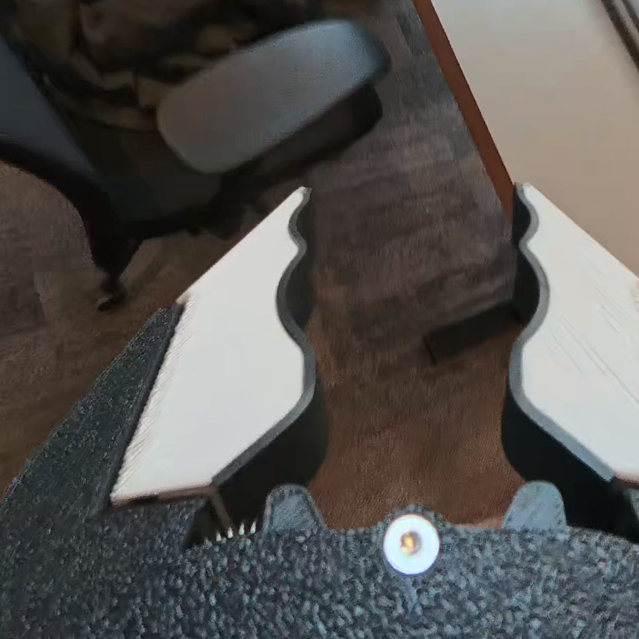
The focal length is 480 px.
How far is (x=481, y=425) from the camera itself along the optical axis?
3.761 ft

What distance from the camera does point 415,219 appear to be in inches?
46.54

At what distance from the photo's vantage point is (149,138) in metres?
0.699

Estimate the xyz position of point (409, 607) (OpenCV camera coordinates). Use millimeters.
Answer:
(10, 28, 52)

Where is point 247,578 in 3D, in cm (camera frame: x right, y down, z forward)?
(-0.6, 2.5, 5.7)

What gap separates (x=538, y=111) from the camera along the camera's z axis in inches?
16.23

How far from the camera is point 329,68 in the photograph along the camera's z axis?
1.495 ft

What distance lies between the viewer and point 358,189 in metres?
1.178

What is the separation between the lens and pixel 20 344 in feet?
3.616

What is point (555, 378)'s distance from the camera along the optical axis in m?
0.072

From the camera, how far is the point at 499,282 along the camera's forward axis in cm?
118.2
